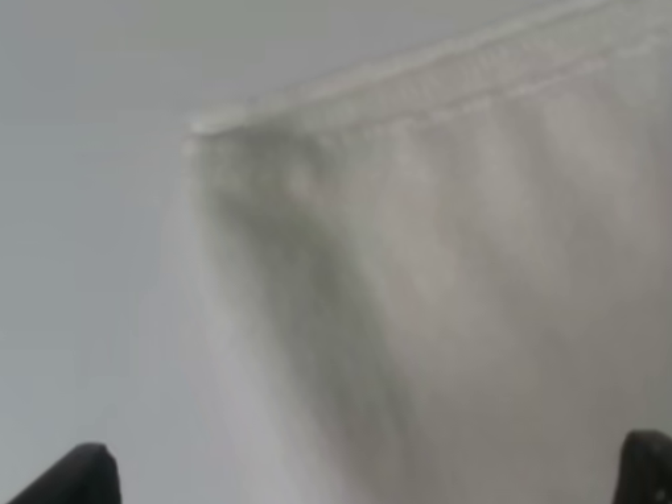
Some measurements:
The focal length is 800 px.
The distance from the camera to pixel [555, 31] is 24 centimetres.
The distance between the lens and pixel [97, 73] is 27 centimetres.
Pixel [207, 236] has a depth from the camera of 25 centimetres.
Seen from the camera, pixel [180, 490] lies at a depth of 23 centimetres.
